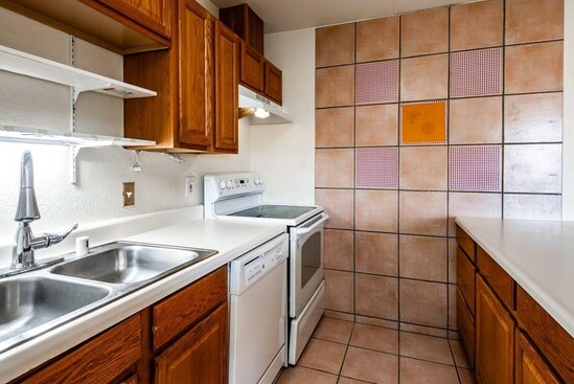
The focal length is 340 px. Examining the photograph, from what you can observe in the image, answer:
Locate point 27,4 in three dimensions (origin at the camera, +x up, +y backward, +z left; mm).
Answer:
(645, -1155, 893)

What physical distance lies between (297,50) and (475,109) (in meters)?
1.35

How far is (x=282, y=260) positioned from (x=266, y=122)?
1.26 meters

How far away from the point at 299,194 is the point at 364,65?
108cm

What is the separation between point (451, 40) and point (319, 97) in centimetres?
96

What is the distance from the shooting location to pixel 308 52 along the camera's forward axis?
2636 mm

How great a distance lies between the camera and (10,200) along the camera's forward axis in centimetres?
120

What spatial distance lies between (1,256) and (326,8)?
2237mm

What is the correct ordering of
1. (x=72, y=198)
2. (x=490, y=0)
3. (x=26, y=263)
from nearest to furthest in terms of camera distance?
1. (x=26, y=263)
2. (x=72, y=198)
3. (x=490, y=0)

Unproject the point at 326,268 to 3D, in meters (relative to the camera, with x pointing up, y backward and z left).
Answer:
(-0.59, -2.68, -0.31)

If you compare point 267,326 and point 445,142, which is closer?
point 267,326

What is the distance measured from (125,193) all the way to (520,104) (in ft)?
7.79

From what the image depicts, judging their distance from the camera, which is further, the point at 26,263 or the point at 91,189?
the point at 91,189

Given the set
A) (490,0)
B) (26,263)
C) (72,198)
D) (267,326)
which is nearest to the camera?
(26,263)

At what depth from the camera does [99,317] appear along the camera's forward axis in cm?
86

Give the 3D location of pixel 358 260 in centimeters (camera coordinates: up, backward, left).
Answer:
(-50, -260, -53)

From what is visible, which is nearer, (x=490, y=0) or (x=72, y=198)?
(x=72, y=198)

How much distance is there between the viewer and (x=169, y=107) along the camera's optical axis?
59.1 inches

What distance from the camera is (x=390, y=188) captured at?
2.49 meters

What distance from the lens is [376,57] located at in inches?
97.2

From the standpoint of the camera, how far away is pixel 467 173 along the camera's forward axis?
7.56 feet

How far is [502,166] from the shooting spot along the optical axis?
223cm

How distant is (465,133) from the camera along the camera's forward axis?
2.30 metres
